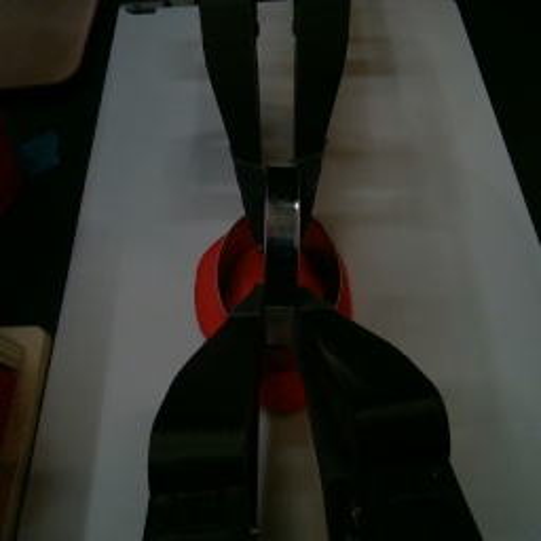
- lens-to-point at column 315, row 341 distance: 101 mm.
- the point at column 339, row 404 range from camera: 82 mm.
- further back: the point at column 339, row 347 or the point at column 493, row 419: The point at column 493, row 419.
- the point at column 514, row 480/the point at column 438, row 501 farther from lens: The point at column 514, row 480.
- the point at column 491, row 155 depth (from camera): 184 mm.
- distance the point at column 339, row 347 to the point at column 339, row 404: 18 mm.
